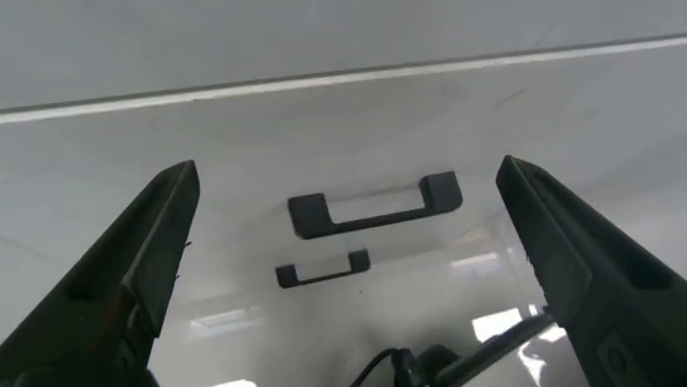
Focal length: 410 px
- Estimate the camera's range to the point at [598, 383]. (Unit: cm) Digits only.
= 8.5
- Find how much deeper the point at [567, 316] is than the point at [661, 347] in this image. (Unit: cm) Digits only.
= 2.5
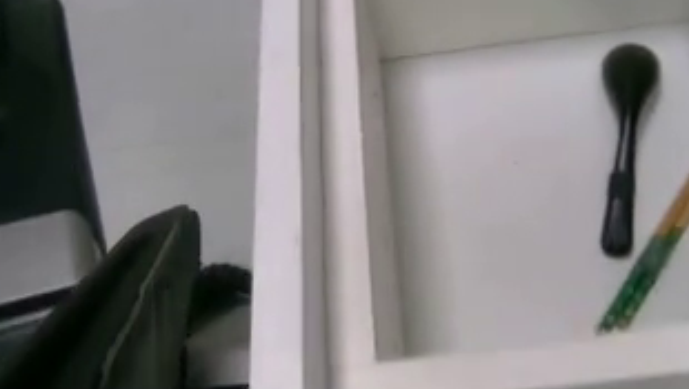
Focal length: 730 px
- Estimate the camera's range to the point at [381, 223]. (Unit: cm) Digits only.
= 36.5
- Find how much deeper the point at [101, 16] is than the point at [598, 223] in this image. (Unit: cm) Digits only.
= 32.6
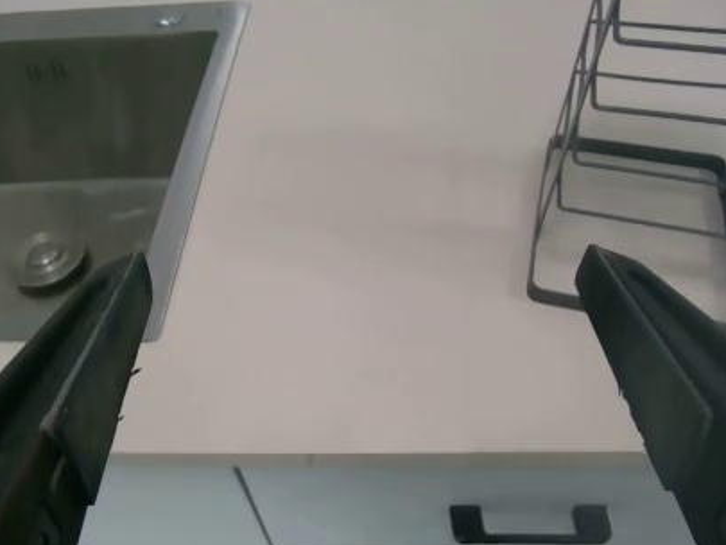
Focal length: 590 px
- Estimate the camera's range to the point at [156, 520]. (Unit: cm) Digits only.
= 41.3
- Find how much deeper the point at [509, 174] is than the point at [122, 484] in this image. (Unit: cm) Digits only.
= 6.3
